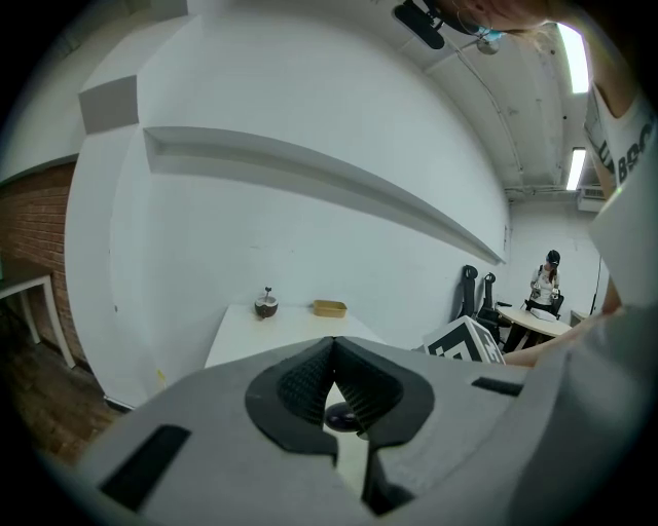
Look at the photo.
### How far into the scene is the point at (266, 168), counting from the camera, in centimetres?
65.7 cm

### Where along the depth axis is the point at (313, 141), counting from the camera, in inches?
22.7 in

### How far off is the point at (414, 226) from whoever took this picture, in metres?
1.106 m

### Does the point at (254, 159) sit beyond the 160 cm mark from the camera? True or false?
False

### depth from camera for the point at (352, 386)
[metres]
0.078 m

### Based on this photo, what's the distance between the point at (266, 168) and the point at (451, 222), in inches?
58.6 in

